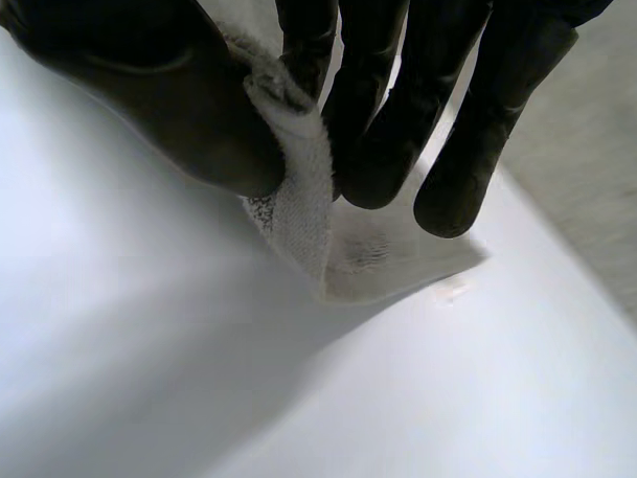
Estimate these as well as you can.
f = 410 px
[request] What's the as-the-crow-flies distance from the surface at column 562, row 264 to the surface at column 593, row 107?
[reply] It comes to 211 mm.
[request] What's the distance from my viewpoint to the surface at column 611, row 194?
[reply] I'd estimate 550 mm.
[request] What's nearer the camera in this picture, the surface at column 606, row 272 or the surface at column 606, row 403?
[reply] Looks like the surface at column 606, row 403.
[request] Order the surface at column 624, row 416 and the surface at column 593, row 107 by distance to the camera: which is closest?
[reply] I'd say the surface at column 624, row 416.
